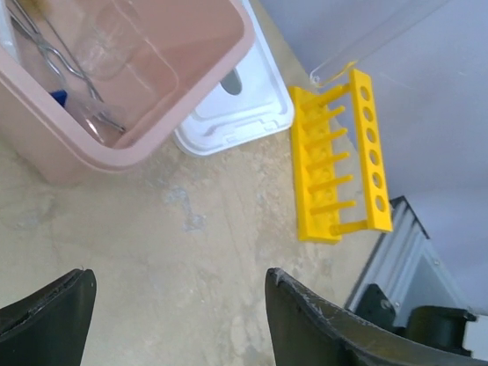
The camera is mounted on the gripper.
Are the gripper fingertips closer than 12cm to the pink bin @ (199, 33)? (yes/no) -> No
